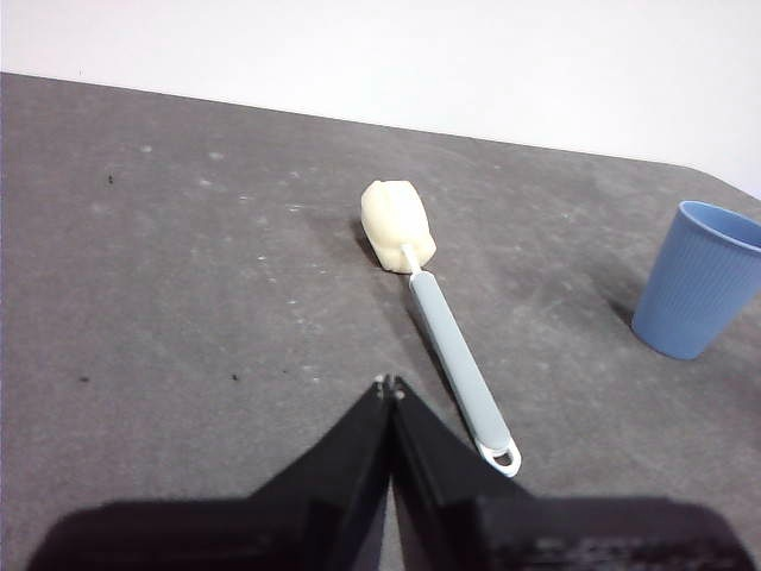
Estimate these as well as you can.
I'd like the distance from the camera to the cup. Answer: Somewhere near 15.5 inches.
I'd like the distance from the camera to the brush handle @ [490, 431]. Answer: Somewhere near 11.7 inches.
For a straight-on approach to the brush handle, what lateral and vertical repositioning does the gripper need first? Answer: Adjust 2.2 inches right and 4.2 inches down.
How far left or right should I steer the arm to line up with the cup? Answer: From here, 9.1 inches right.
